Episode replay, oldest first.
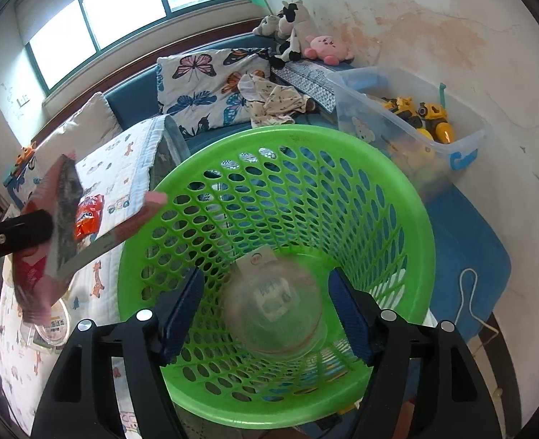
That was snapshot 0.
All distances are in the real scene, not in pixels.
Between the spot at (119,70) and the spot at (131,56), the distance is 38.4 cm.
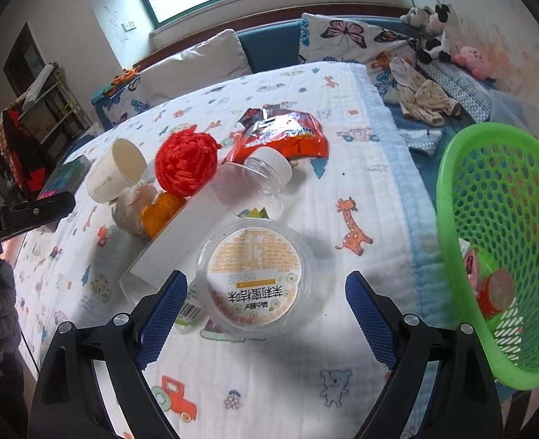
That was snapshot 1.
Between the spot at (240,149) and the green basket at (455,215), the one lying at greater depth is the spot at (240,149).
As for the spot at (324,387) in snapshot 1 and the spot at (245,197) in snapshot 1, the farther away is the spot at (245,197) in snapshot 1.
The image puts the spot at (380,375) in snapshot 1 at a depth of 9.9 cm.
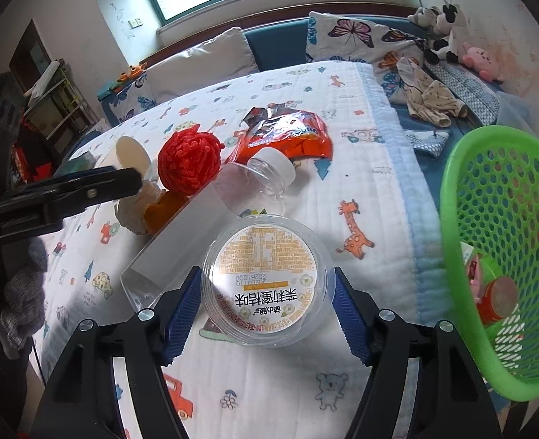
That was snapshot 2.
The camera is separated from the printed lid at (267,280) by 10.5 cm.
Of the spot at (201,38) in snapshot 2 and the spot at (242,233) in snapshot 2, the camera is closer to the spot at (242,233) in snapshot 2.
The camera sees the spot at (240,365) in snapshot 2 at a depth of 12.6 cm.
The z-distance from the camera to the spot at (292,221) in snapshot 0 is 32.6 cm.
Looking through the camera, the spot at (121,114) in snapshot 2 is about 111.6 cm away.
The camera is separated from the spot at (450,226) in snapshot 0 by 45.6 cm.
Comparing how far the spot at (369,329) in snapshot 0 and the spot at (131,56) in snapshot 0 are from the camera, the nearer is the spot at (369,329) in snapshot 0.
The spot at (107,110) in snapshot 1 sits 108.2 cm from the camera.
